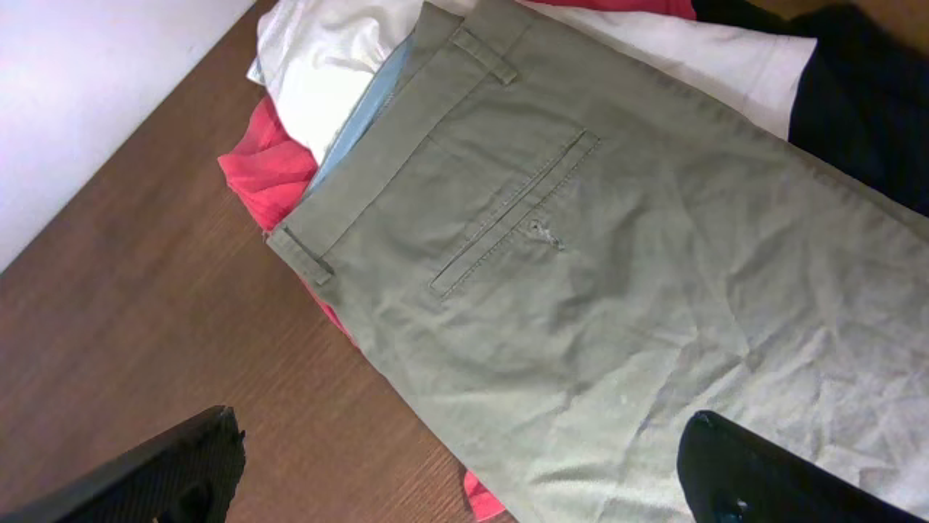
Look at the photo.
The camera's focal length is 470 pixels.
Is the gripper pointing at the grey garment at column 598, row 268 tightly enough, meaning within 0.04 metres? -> No
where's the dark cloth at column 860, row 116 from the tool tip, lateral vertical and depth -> Right: 0.229 metres, then up: 0.034 metres, then forward: 0.209 metres
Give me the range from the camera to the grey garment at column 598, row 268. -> 0.266 metres
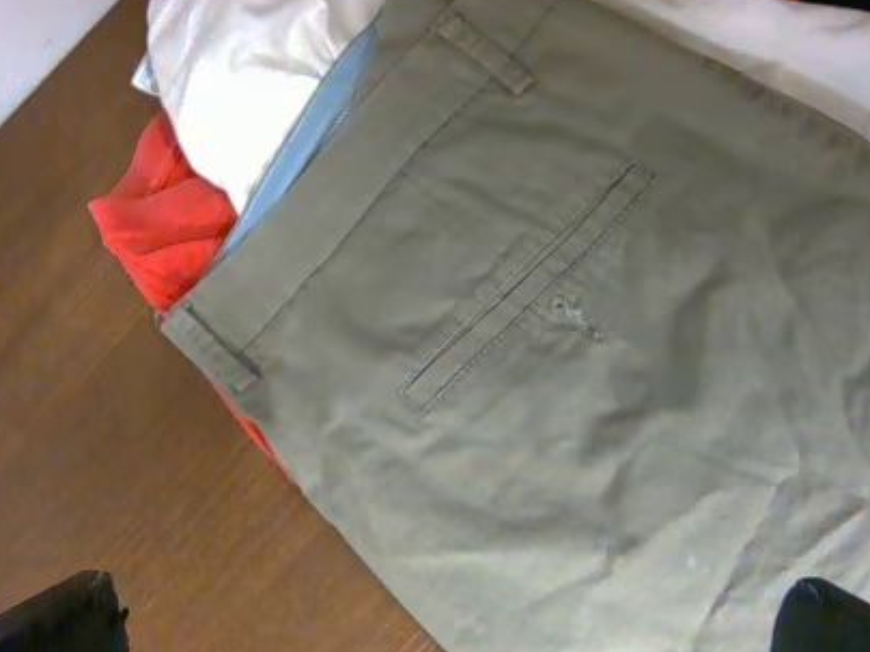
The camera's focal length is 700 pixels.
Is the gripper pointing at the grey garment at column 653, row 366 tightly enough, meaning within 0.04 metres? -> No
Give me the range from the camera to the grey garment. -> 0.266 metres
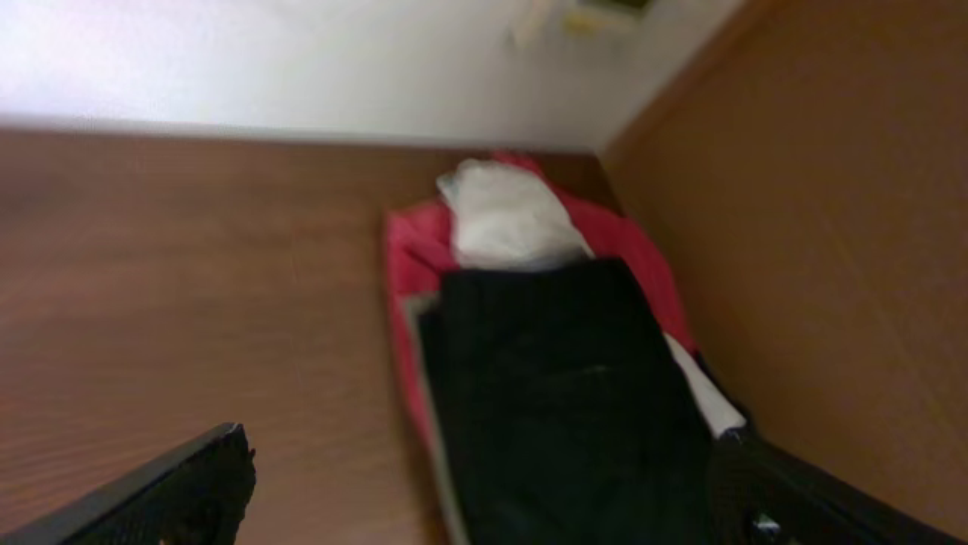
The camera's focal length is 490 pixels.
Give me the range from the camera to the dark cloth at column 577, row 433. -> 0.375 metres
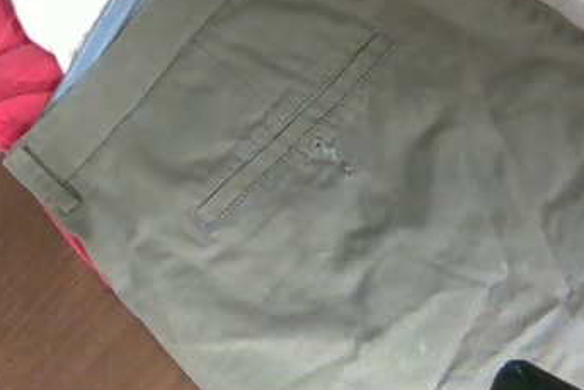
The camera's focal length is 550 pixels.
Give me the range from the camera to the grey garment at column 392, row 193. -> 0.266 metres
